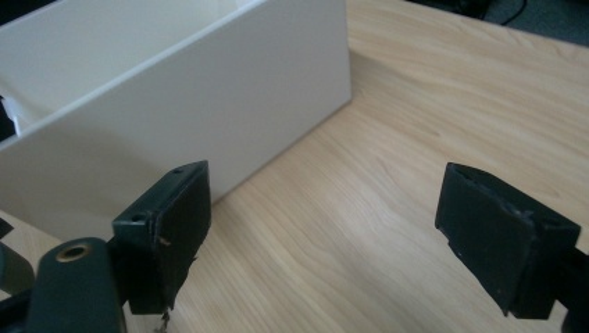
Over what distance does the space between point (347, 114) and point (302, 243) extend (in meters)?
0.149

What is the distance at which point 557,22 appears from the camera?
1228mm

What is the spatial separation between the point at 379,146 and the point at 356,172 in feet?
0.123

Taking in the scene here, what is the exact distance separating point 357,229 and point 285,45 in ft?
0.514

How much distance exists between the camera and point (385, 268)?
0.219 meters

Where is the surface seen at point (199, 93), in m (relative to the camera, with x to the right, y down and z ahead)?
(-0.066, -0.052, 0.211)

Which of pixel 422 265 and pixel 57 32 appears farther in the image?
pixel 57 32

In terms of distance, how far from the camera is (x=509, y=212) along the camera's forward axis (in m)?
0.072

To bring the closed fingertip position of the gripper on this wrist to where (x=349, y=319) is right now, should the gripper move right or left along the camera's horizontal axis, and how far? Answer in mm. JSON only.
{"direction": "right", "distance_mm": 29}

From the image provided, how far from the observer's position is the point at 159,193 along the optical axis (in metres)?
0.066

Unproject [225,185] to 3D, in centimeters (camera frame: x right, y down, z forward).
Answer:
(-6.2, 1.7, 27.8)

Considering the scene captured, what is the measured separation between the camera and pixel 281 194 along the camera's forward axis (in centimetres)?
27.5

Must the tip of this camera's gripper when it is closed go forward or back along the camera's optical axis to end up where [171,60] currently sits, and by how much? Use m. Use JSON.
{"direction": "forward", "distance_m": 0.073}

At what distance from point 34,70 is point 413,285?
408 mm

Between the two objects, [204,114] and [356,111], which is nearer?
[204,114]

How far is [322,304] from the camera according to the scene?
0.698ft

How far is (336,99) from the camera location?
312mm

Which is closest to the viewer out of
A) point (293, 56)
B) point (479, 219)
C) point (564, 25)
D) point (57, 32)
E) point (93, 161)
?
point (479, 219)

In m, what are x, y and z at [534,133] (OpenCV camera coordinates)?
(0.210, -0.029, 0.261)

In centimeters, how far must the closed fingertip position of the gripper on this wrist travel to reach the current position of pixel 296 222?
14.8

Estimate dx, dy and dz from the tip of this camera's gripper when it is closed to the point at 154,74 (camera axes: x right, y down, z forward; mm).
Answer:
(-94, -65, 71)

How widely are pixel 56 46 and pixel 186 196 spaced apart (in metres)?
0.351

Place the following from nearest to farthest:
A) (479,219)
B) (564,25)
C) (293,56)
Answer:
(479,219), (293,56), (564,25)

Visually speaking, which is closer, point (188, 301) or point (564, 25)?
point (188, 301)

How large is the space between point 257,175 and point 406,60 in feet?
0.731

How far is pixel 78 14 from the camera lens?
0.308 metres

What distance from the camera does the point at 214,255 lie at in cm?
25.1
